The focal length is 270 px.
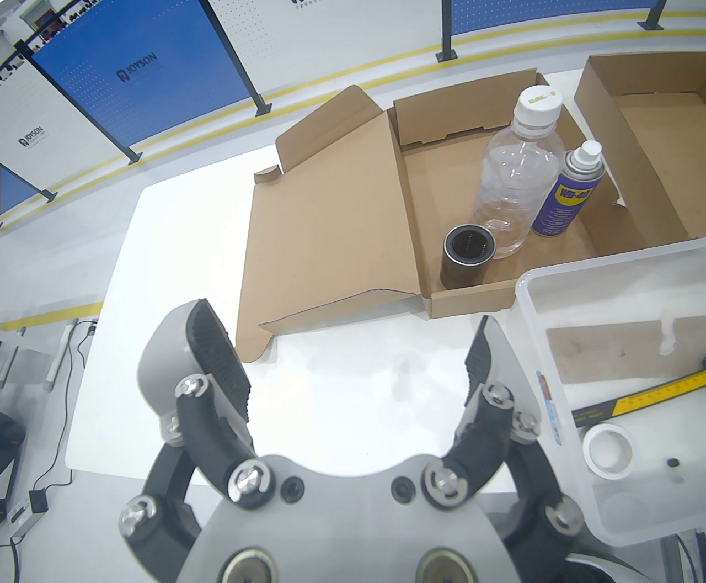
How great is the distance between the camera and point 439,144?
1.368 feet

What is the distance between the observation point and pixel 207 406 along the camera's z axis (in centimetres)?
8.0

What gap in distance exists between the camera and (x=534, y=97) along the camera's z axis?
0.572 feet

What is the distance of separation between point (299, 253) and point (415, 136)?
263 mm

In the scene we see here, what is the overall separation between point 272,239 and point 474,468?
41.2 centimetres

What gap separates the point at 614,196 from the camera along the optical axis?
0.836ft

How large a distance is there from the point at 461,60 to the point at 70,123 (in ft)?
11.531

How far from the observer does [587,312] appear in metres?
0.277

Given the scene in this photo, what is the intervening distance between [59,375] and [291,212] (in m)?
2.204

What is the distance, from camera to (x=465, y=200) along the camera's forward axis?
36.9 cm

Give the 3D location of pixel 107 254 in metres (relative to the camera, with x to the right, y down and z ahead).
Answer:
(-1.925, -0.393, 2.019)

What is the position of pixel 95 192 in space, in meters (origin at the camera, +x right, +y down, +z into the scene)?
(-2.602, -1.142, 2.551)

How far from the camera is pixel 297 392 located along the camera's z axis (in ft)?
1.094

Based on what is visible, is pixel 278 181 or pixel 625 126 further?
pixel 278 181

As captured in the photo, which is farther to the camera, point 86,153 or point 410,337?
point 86,153

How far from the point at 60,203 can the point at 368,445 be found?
4.324 metres

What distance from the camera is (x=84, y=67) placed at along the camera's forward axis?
1.815m

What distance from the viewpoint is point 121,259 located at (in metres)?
0.540

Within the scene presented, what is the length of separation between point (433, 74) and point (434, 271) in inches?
88.86

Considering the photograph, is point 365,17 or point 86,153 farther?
point 86,153

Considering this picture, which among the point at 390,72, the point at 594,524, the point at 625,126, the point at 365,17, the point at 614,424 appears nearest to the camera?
the point at 594,524

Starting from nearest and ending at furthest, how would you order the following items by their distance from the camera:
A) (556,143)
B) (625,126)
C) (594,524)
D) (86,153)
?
(594,524)
(556,143)
(625,126)
(86,153)

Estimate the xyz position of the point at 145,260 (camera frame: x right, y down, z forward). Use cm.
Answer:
(-40.7, -8.6, 51.6)
